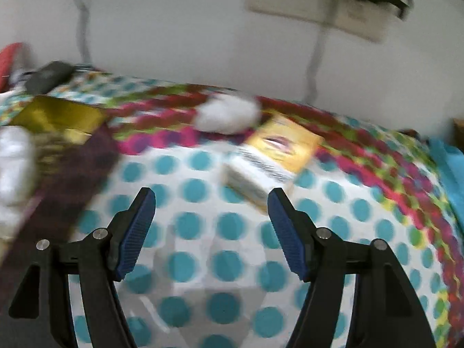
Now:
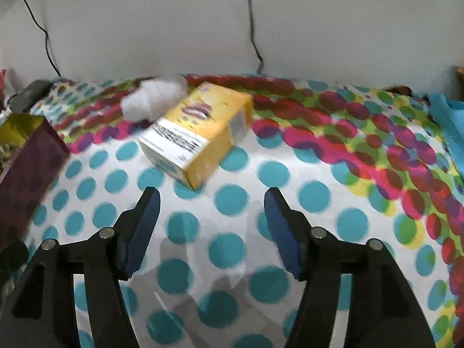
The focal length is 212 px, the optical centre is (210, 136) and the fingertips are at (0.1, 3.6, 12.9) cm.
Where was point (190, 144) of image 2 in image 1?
[282, 177]
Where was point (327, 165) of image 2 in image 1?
[366, 187]
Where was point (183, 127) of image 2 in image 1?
[272, 159]
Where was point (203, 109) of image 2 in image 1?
[285, 143]
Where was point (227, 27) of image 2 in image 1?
[292, 59]
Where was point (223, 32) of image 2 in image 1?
[287, 62]
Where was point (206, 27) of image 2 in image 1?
[274, 54]
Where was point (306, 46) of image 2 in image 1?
[351, 89]
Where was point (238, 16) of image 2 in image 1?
[304, 52]
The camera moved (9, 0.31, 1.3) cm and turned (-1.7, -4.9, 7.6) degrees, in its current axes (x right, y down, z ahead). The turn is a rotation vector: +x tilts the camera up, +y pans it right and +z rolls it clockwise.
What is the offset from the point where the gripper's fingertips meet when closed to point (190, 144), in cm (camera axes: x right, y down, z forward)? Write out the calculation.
Match in image 1: (282, 177)
Lens distortion: small
Without the rotation = (282, 177) rotated by (1.7, 4.9, -7.6) degrees = (307, 160)
Parallax in x = 307 - 190 = 117 px
Pixels from centre = 307 - 210 = 97 px
Depth = (focal length · move right - pixels from centre · move ahead) / parallax = (212 · 9 - 97 · 1.3) / 117 = (1908 - 126.1) / 117 = 1781.9 / 117 = 15.2 cm
Right of the camera = (x - centre x) · depth / focal length = (190 - 210) · 15.2 / 212 = -1.4 cm
Down from the camera = (y - centre y) · depth / focal length = (144 - 136) · 15.2 / 212 = 0.6 cm
Offset = (right, down, depth) - fingertips = (-1.4, 0.6, 15.2) - (0.1, 3.6, 12.9) = (-1.5, -3.0, 2.3) cm
Between the fingers? no
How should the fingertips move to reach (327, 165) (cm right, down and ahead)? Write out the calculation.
Match in image 1: (366, 187)
Lens distortion: too large to triangulate
Estimated depth ≈ 14.2 cm
Right of the camera ≈ 8.8 cm
Down from the camera ≈ 2.2 cm
Offset = (right, down, depth) - fingertips = (8.8, 2.2, 14.2) - (0.1, 3.6, 12.9) = (8.7, -1.4, 1.3) cm
Between the fingers? no
